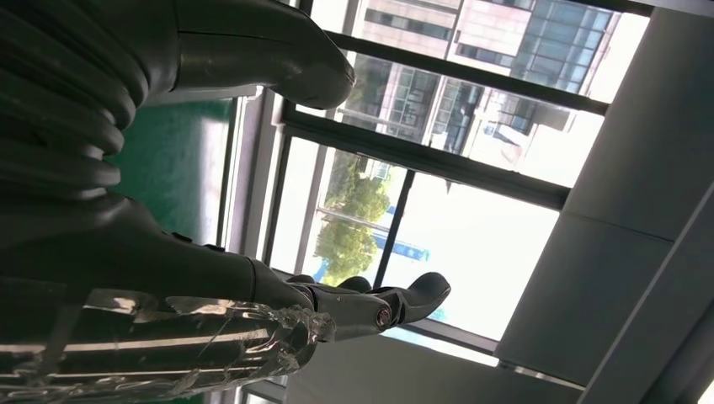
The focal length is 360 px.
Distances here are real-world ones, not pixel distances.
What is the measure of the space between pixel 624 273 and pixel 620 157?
2.949ft

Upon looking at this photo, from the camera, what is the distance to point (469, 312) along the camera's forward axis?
316.5 cm

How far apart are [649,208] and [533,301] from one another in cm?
106.4

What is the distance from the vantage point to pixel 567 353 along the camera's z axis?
299.7 centimetres

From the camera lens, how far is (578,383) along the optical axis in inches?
119.99

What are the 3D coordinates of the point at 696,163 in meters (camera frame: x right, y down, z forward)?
(2.266, -0.282, 2.403)

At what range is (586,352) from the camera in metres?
2.96

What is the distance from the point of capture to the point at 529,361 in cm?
308.2

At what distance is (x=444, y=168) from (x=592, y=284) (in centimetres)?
145.1

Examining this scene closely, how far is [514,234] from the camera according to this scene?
2.92 m

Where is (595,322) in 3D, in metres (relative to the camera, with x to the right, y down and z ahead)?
(1.902, 0.932, 2.871)

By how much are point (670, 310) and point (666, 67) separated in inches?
68.64

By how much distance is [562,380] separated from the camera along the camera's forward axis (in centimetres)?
306.7

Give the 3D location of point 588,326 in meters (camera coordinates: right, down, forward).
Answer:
(1.855, 0.973, 2.893)

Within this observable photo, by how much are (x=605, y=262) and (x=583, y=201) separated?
20.47 inches

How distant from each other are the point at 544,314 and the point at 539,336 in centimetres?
21.1

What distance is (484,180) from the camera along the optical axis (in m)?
2.79

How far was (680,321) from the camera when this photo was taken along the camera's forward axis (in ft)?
8.83
